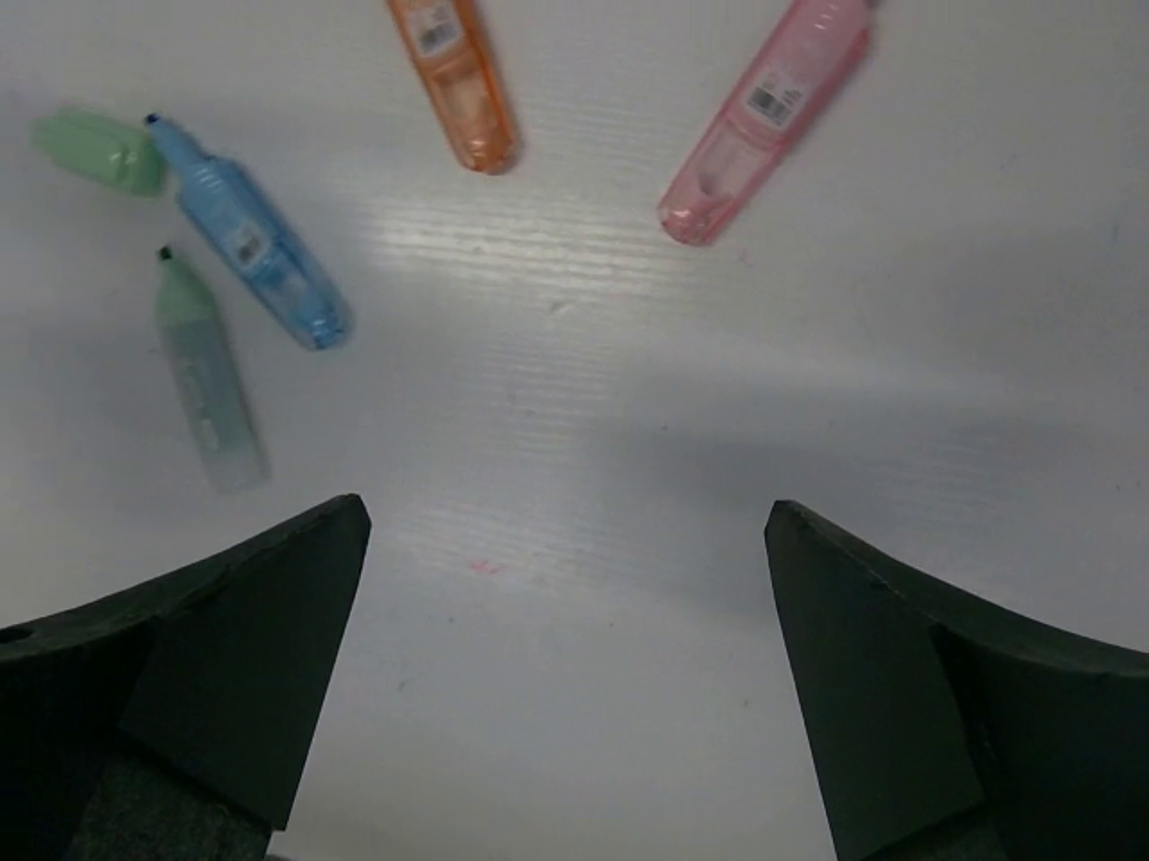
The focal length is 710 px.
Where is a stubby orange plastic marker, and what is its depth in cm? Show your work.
Position in the image: (444, 36)
Edge pixels: (427, 93), (492, 65)
Size in pixels = sqrt((492 - 427)**2 + (93 - 65)**2) = 71 px
True size ~ 2.5 cm
Depth = focal length * true size / size in pixels = 710 * 2.5 / 71 = 25.0 cm
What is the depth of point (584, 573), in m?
0.277
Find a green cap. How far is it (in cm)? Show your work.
Position in the image: (90, 144)
Edge pixels: (90, 177), (108, 119)
Size in pixels = sqrt((108 - 90)**2 + (177 - 119)**2) = 61 px
True size ~ 2.4 cm
Depth = focal length * true size / size in pixels = 710 * 2.4 / 61 = 27.9 cm
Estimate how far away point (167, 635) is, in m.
0.082
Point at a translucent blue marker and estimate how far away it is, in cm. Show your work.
Position in the image: (221, 198)
Edge pixels: (152, 115), (339, 343)
Size in pixels = sqrt((339 - 152)**2 + (343 - 115)**2) = 295 px
True size ~ 11.5 cm
Depth = focal length * true size / size in pixels = 710 * 11.5 / 295 = 27.7 cm
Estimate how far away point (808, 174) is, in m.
0.232
